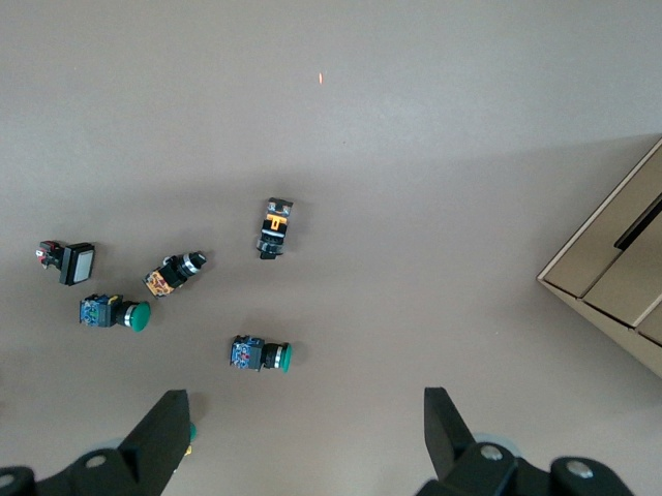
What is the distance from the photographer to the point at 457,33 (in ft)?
1.543

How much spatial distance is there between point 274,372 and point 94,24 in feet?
1.601

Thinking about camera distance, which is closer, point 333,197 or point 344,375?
point 333,197

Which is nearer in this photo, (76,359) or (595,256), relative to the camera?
(595,256)

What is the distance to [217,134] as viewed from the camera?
1.607 feet

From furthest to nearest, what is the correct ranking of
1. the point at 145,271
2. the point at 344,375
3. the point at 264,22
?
the point at 344,375
the point at 145,271
the point at 264,22

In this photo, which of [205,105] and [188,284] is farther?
[188,284]

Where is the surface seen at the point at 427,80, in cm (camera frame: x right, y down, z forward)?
(11.4, -20.5, 48.1)

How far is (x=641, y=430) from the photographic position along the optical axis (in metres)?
0.603

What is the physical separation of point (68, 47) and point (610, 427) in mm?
899

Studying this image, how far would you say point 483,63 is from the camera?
1.569ft

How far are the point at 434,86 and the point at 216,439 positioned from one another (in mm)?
574

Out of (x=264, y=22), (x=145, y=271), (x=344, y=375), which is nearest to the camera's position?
(x=264, y=22)

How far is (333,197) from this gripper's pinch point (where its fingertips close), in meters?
0.369

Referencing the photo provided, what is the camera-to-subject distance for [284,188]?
19.96 inches

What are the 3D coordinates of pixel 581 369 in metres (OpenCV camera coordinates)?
(0.361, 0.175, 0.577)

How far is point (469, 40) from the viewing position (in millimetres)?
472

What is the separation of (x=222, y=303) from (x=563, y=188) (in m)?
0.472

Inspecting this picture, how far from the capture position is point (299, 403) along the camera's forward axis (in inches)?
22.77

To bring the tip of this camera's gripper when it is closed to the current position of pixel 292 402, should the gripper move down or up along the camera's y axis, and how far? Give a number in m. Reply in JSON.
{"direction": "down", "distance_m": 0.162}

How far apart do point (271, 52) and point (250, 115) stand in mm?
77

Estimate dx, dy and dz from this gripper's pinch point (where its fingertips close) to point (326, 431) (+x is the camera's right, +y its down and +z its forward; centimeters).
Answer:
(0.0, 21.0, 42.7)

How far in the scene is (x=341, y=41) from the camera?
46.9 centimetres

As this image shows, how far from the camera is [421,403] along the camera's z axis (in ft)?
1.914

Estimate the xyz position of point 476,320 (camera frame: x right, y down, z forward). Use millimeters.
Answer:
(199, 99, 555)

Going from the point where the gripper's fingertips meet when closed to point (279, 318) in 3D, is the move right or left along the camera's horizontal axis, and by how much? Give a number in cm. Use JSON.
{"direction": "left", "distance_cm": 6.2}

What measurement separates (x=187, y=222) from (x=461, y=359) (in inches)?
16.53
